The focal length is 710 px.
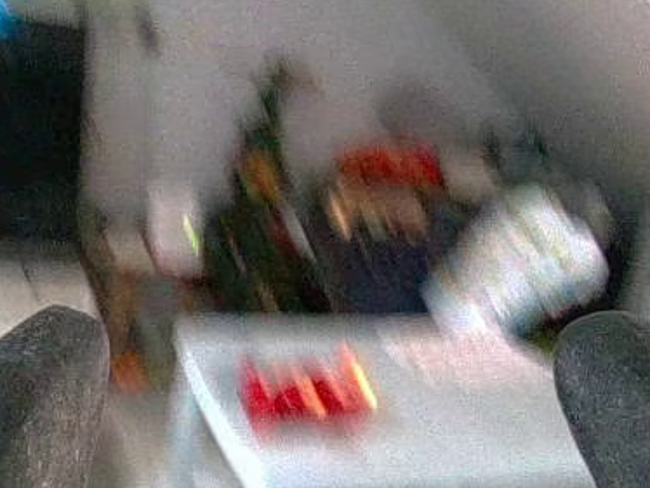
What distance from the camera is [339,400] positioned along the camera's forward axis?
3.174 feet

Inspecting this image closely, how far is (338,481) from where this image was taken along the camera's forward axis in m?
0.884

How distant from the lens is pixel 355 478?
89.3 centimetres

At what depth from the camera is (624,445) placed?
88 mm

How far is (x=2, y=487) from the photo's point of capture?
0.204 feet

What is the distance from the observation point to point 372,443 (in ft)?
3.220

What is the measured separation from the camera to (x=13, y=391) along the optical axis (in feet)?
0.227

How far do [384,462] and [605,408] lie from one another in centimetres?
89.2

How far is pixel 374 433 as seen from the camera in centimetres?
100.9

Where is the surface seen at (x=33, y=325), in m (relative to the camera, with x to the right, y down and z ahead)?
(-0.040, 0.011, 0.093)

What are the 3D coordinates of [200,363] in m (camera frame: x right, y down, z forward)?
(-0.208, 0.198, 1.150)

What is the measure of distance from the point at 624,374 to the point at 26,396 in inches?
2.70

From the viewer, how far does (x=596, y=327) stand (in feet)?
0.316

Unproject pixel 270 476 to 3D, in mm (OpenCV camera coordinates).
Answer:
(-70, 292, 867)
